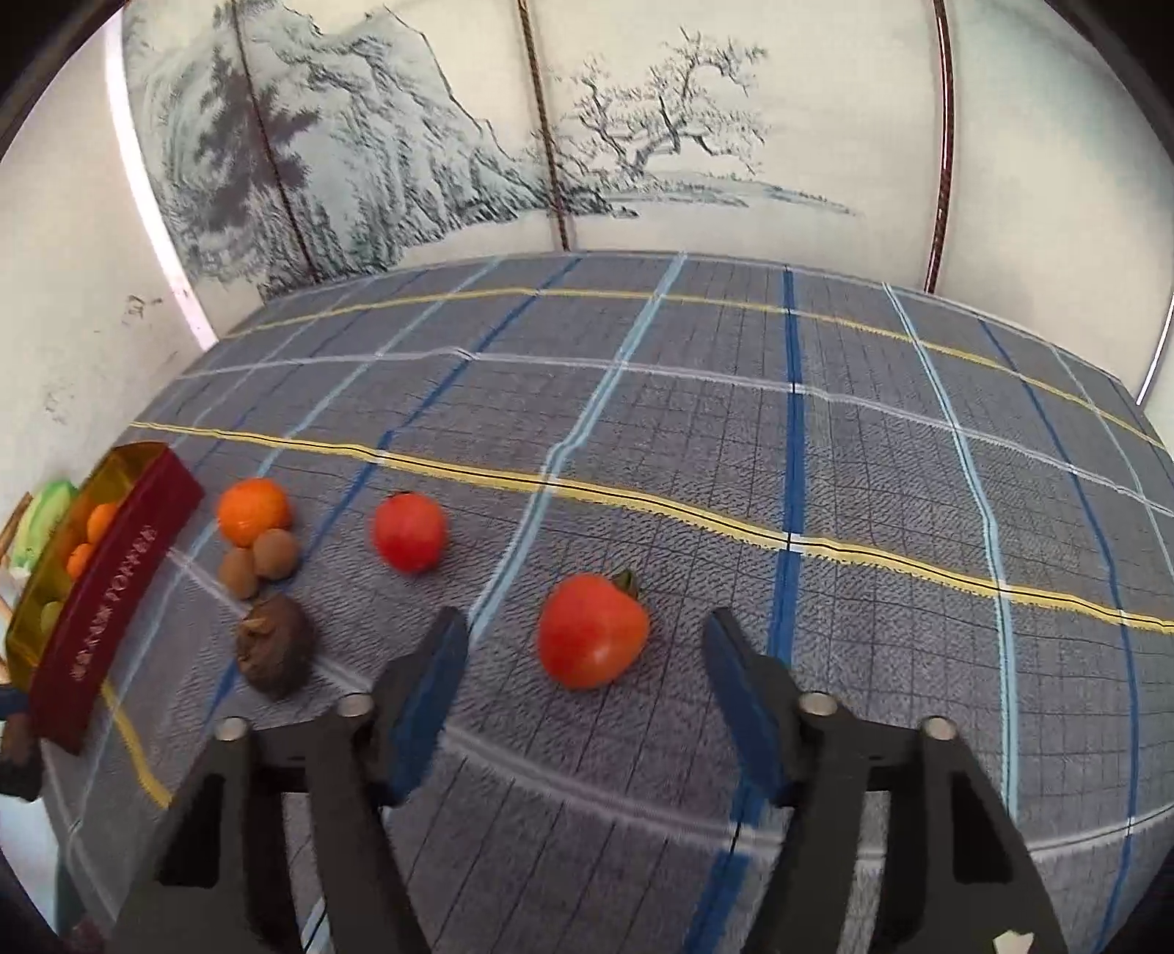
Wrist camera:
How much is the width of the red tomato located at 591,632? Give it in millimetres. 35 mm
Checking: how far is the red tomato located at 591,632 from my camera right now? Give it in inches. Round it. 5 in
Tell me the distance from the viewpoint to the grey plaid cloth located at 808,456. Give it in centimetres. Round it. 19 cm
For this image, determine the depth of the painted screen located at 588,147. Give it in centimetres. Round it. 44 cm
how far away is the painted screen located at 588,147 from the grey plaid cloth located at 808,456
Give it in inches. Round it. 20 in
